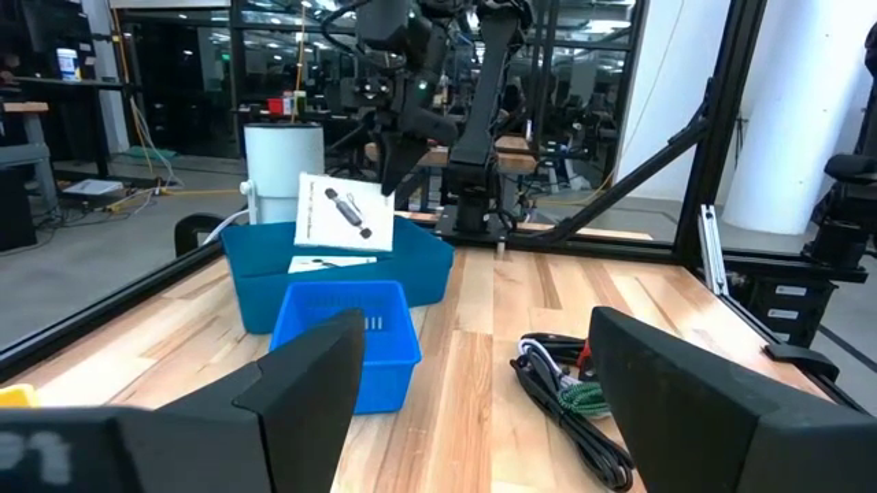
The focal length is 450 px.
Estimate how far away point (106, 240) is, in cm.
300.7
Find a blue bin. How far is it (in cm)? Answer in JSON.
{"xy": [261, 245], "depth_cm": 59.9}
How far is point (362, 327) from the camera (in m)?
0.10
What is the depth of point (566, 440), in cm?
34.4
